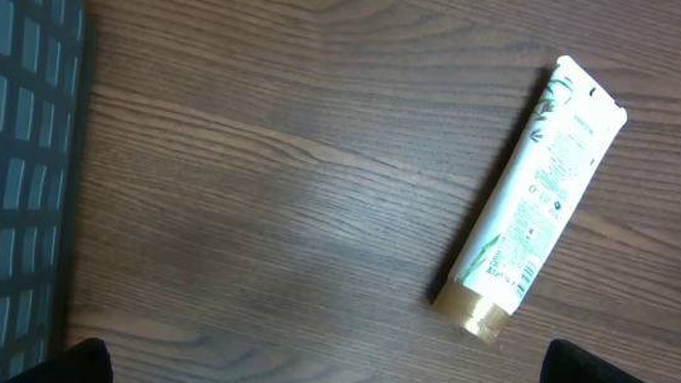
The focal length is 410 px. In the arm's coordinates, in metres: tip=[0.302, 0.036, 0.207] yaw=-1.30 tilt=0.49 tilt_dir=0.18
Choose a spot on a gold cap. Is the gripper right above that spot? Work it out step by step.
Gold cap: pixel (466, 309)
Where the gripper would land: (303, 271)
Offset right in the image ≈ 0.110 m
Offset up in the image ≈ -0.021 m
Image right, in the arm's axes = (cos(yaw), sin(yaw)) = (cos(-1.30), sin(-1.30)) = (0.267, -0.964)
Image up, in the arm's axes = (-sin(yaw), cos(yaw)) = (0.964, 0.267)
Move = offset right × image right + offset up × image up = 0.110 × (0.267, -0.964) + (-0.021) × (0.964, 0.267) = (0.009, -0.112) m
Goal = tip + move = (0.302, 0.036) + (0.009, -0.112) = (0.311, -0.076) m
Length of the move = √(0.009² + (-0.112)²) = 0.112 m
Lined up (within 0.02 m)? 0.112 ≥ 0.02, so no
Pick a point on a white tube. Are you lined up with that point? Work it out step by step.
White tube: pixel (578, 120)
Where the gripper would land: (303, 271)
Offset right in the image ≈ 0.192 m
Offset up in the image ≈ 0.110 m
Image right, in the arm's axes = (cos(yaw), sin(yaw)) = (cos(-1.30), sin(-1.30)) = (0.267, -0.964)
Image up, in the arm's axes = (-sin(yaw), cos(yaw)) = (0.964, 0.267)
Move = offset right × image right + offset up × image up = 0.192 × (0.267, -0.964) + 0.110 × (0.964, 0.267) = (0.157, -0.156) m
Goal = tip + move = (0.302, 0.036) + (0.157, -0.156) = (0.459, -0.120) m
Length of the move = √(0.157² + (-0.156)²) = 0.221 m
Lined up (within 0.02 m)? 0.221 ≥ 0.02, so no
